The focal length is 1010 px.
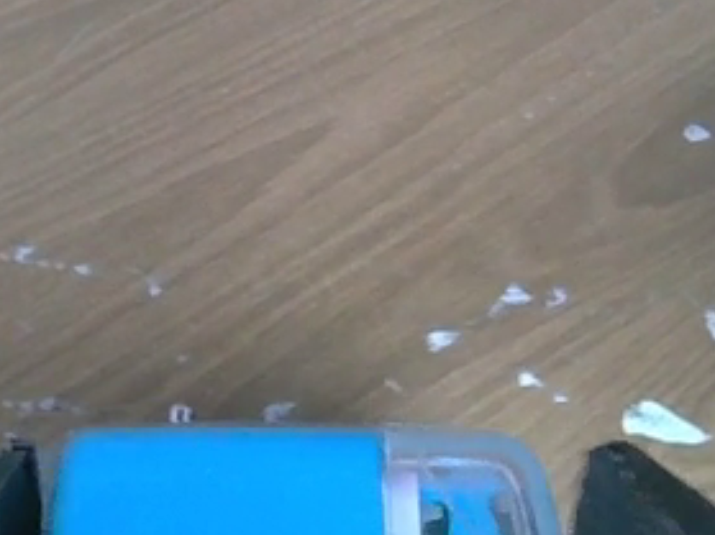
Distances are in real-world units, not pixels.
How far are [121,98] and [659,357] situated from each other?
0.174 metres

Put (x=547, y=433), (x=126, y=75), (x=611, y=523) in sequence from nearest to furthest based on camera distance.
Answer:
1. (x=611, y=523)
2. (x=547, y=433)
3. (x=126, y=75)

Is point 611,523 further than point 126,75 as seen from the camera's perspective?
No

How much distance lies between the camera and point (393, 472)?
8.9cm

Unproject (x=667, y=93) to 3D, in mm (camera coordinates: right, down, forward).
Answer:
(97, -55, 317)

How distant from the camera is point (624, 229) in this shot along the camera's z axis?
0.300 m

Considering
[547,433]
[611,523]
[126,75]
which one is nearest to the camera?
[611,523]

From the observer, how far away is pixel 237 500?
87mm

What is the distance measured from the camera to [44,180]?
0.956ft

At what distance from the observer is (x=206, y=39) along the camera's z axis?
310 mm

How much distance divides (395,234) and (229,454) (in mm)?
209

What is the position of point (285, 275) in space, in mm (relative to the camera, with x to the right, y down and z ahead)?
(-21, 2, 288)

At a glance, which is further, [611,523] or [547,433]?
[547,433]

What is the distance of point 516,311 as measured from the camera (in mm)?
290

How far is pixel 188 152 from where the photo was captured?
0.298 m

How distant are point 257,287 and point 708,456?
0.130m

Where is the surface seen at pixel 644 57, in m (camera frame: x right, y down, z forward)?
(0.091, -0.067, 0.320)

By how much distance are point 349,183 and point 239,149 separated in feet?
0.113

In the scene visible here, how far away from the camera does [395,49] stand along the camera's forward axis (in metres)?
0.315

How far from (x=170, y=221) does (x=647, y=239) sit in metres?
0.139

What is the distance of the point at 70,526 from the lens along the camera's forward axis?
0.281ft

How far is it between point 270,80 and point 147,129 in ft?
0.134
